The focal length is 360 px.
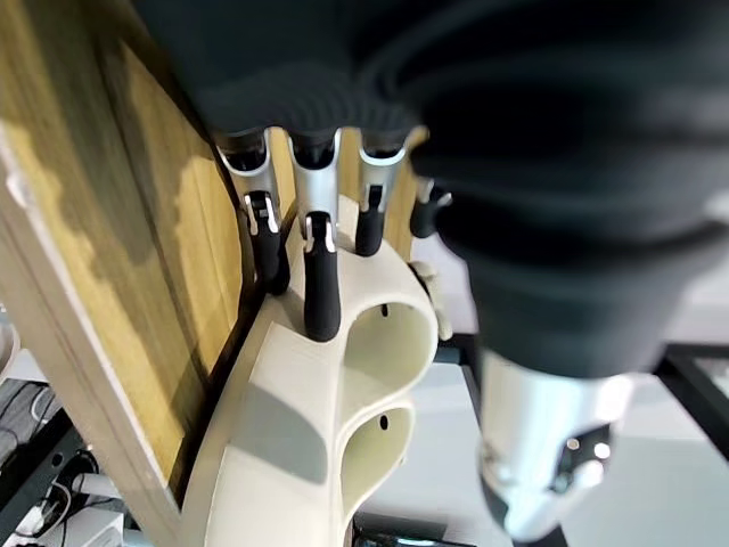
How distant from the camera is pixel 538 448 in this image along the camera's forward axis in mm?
87

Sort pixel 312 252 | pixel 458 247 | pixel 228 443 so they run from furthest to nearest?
pixel 312 252 → pixel 228 443 → pixel 458 247

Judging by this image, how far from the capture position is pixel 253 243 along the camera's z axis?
0.136m

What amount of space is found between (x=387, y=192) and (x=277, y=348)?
76 millimetres

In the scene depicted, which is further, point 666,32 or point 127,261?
point 127,261

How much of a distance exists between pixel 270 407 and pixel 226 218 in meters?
0.067

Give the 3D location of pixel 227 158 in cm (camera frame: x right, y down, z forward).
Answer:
(-4.5, -4.2, 11.0)

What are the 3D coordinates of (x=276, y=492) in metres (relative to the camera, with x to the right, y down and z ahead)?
(-0.029, 0.059, 0.107)

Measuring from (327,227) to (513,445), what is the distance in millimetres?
87

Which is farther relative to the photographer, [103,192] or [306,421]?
[306,421]

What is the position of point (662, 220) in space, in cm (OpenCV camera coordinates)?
(3.9, -1.0, 4.9)

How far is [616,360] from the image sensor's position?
0.064 meters

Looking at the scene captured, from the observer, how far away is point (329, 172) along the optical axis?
0.379 feet

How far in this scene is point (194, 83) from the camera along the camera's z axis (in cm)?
6.5

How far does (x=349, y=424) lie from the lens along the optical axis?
0.148m

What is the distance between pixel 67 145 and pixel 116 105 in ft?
0.047

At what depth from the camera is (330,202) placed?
123 mm

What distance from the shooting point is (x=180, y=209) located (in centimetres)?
10.1

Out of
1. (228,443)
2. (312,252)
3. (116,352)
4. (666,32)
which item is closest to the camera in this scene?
(666,32)

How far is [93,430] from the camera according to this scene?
0.299 ft

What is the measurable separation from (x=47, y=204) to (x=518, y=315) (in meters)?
0.087
